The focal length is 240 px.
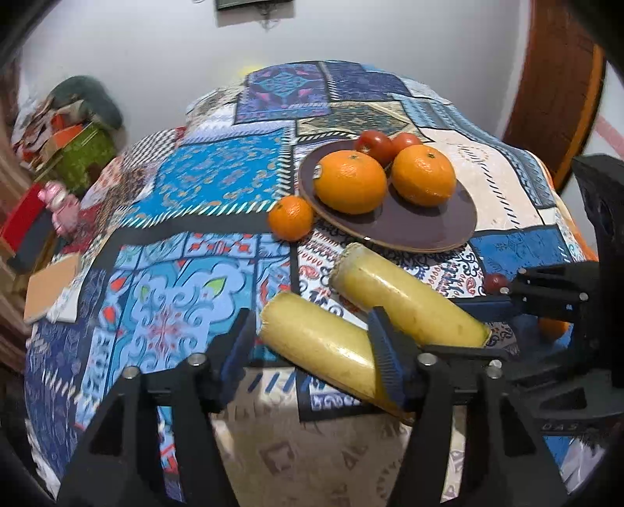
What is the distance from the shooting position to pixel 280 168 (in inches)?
10.65

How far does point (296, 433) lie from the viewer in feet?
0.327

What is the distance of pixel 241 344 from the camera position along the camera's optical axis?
0.304ft

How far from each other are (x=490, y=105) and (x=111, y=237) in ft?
8.132

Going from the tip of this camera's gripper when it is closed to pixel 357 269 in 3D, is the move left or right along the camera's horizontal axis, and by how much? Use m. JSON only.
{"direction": "right", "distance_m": 0.027}

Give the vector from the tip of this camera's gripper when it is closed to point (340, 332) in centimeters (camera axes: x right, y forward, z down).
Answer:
(1.4, -1.1, 0.7)

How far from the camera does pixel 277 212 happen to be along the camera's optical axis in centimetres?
18.8

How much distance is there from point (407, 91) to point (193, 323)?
0.656m

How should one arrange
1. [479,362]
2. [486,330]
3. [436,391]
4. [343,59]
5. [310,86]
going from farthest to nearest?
[343,59]
[310,86]
[486,330]
[479,362]
[436,391]

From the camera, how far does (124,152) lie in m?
0.659

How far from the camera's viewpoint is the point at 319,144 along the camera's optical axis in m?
0.313

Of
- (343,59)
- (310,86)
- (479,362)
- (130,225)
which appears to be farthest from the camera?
(343,59)

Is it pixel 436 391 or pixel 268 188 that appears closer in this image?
pixel 436 391

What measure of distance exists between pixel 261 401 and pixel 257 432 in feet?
0.063

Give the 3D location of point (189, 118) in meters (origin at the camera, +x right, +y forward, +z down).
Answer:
(-0.374, 0.570, -0.402)

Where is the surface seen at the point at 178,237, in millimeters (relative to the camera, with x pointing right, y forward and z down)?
(-129, 203, -14)

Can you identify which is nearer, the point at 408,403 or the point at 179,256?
the point at 408,403

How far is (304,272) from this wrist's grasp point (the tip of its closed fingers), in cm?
5.5

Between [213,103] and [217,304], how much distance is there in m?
0.591

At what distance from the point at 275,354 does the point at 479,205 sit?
0.276 metres

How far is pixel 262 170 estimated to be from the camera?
0.873ft

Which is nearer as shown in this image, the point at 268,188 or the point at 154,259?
the point at 154,259

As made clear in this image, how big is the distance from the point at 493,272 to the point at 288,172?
0.783 feet

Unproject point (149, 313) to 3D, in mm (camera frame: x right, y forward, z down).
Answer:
(-130, 154, 49)

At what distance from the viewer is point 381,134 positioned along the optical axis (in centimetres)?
24.0

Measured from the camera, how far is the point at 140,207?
0.793 feet

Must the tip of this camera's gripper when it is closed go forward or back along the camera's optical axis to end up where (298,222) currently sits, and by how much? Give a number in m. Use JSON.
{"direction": "forward", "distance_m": 0.058}
